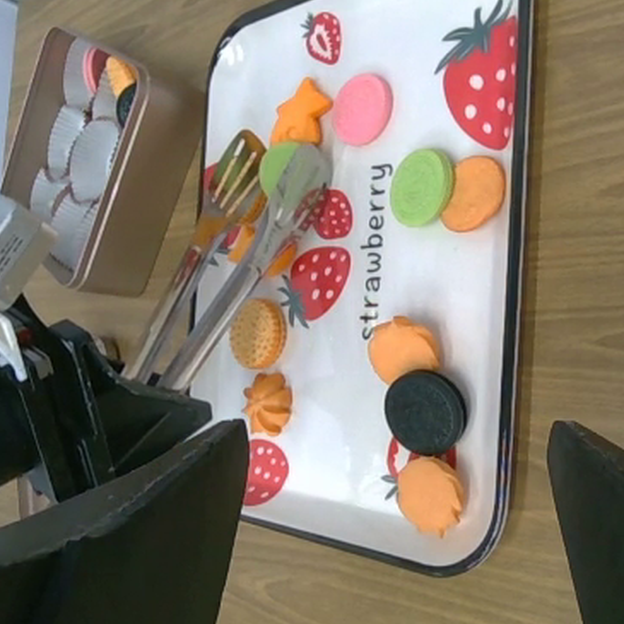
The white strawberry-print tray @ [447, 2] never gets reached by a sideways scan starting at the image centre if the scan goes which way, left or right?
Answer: left
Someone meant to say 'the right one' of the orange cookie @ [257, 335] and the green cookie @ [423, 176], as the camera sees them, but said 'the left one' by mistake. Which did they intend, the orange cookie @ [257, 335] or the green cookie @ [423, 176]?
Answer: the green cookie
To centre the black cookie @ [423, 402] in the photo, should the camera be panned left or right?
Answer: right
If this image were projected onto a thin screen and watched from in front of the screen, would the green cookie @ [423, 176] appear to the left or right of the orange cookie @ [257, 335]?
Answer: right
